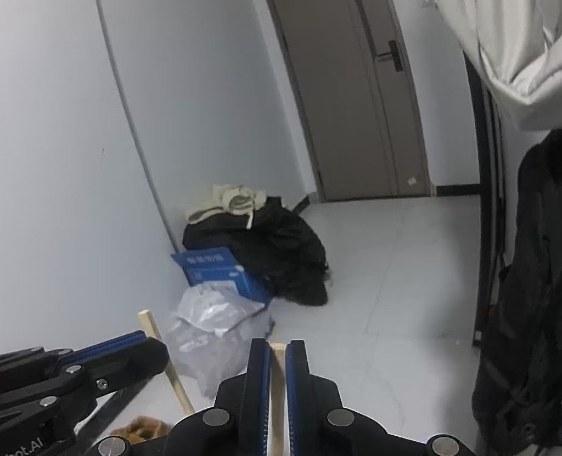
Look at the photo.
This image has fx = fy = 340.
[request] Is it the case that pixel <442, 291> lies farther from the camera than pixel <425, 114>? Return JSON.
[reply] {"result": false}
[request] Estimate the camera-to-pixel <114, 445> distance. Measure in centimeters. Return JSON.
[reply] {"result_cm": 6.0}
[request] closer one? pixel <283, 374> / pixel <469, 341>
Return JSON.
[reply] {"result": "pixel <283, 374>"}
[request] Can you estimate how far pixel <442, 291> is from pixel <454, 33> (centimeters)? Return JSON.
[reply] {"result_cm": 117.6}
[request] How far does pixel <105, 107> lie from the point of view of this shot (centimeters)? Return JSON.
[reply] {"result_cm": 108.0}
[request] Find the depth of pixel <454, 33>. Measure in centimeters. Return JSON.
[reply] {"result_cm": 24.6}
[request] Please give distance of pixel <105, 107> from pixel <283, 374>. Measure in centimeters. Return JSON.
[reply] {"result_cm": 126.8}
